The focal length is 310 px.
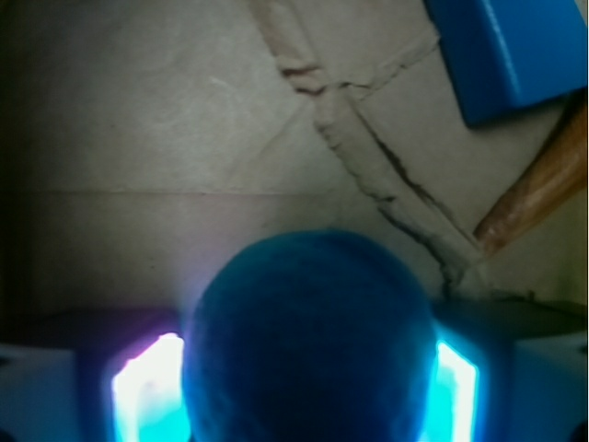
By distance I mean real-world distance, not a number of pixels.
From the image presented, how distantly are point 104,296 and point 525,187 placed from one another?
0.092 meters

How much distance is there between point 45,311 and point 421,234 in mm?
82

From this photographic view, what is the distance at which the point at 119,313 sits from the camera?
0.203 ft

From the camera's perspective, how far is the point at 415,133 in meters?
0.064

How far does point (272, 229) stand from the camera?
62mm

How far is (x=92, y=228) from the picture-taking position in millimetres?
61

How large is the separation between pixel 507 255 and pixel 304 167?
51 mm

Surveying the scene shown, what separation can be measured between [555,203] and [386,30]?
0.052 metres

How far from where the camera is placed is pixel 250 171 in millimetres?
61

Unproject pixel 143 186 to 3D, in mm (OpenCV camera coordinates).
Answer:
(-27, -8, 60)

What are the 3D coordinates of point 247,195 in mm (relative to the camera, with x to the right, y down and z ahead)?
(-7, -6, 61)

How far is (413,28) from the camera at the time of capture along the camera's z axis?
6.2 centimetres

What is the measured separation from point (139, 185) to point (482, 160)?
0.073m

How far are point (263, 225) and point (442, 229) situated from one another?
0.123ft

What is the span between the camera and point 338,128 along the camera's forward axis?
0.061 meters

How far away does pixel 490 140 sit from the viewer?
6.4cm

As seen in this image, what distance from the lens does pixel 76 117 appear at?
0.188 feet

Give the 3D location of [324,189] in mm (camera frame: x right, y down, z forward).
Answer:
(9, -7, 62)
